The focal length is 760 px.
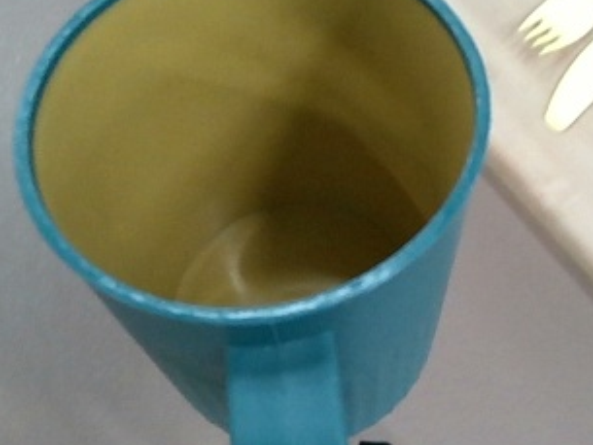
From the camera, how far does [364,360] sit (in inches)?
5.40

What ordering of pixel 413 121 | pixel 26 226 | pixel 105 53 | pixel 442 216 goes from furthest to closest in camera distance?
pixel 26 226 > pixel 413 121 > pixel 105 53 > pixel 442 216

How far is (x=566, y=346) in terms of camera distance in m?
0.322

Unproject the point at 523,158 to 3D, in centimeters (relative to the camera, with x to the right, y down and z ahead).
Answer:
(10.5, -3.0, 34.0)

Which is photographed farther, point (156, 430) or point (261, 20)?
point (156, 430)

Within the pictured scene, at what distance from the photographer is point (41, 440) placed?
0.288 m

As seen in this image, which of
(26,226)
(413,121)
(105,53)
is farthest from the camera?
(26,226)

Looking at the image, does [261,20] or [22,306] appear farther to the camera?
[22,306]

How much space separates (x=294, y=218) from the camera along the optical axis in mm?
224

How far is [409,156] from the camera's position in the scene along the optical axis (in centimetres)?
18.2

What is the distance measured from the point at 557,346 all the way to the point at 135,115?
0.229 meters

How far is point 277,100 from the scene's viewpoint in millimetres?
186

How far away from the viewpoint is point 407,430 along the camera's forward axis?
0.988ft

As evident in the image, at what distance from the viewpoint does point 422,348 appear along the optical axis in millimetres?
163

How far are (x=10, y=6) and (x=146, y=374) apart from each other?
0.188 meters

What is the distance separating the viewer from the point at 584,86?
0.355 metres

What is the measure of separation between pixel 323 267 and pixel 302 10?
8.1cm

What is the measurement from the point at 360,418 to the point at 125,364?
0.523ft

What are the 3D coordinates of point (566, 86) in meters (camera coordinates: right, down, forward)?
(0.130, -0.066, 0.354)

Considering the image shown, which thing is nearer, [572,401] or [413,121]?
[413,121]

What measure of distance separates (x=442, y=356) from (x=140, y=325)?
20.9 centimetres

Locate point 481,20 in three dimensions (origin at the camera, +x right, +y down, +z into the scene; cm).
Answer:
(9.2, -10.0, 36.8)

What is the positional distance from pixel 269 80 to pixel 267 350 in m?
0.081
